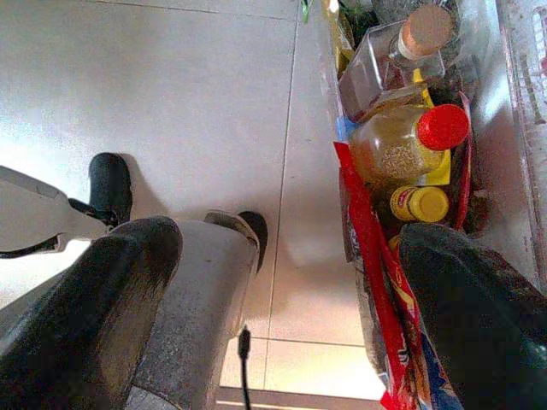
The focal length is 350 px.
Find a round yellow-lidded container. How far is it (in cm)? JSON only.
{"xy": [424, 204], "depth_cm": 30.8}
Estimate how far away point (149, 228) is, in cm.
8.6
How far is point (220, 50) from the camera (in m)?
0.629
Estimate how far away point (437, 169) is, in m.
0.332
